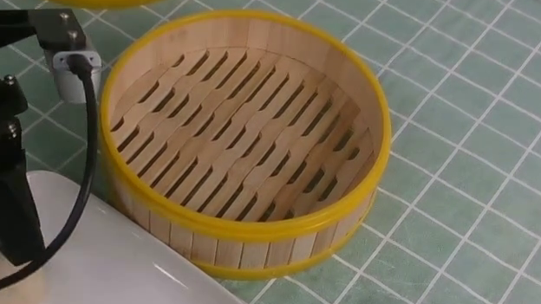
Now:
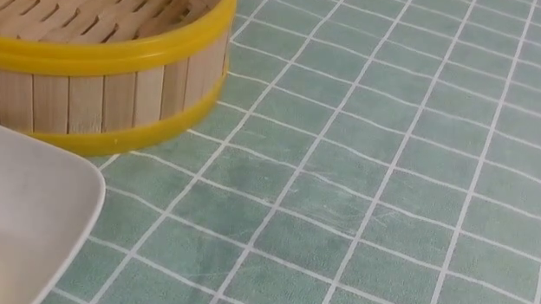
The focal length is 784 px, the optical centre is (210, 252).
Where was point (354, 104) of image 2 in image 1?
[480, 232]
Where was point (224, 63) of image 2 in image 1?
[371, 201]
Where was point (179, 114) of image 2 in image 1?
[326, 250]
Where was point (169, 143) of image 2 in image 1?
[315, 269]
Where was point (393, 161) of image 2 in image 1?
[499, 302]
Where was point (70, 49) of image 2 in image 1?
[246, 229]
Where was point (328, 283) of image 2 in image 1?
out of view
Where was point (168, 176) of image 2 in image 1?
out of view
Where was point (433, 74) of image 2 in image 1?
out of view
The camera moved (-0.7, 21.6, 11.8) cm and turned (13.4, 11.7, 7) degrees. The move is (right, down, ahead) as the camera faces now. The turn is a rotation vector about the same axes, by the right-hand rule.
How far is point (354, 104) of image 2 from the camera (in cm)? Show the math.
Same point in image 1: (480, 232)
Lens distortion: small
Corrected for the turn = (480, 232) rotated by (-13.4, -11.7, -7) degrees = (320, 392)
Disparity in y = 392 - 104 = 288 px
Pixels from centre = 392 - 252 = 140 px
Depth = (focal length × move down - pixels from centre × move ahead) / disparity = (784 × 21.6 - 140 × 11.8) / 288 = (16934.4 - 1652) / 288 = 15282.4 / 288 = 53.1 cm
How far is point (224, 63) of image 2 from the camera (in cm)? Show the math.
Same point in image 1: (371, 201)
Lens distortion: small
Corrected for the turn = (371, 201) rotated by (-13.4, -11.7, -7) degrees = (213, 376)
Disparity in y = 376 - 63 = 313 px
Pixels from centre = 376 - 252 = 124 px
Depth = (focal length × move down - pixels from centre × move ahead) / disparity = (784 × 21.6 - 124 × 11.8) / 313 = (16934.4 - 1463.2) / 313 = 15471.2 / 313 = 49.4 cm
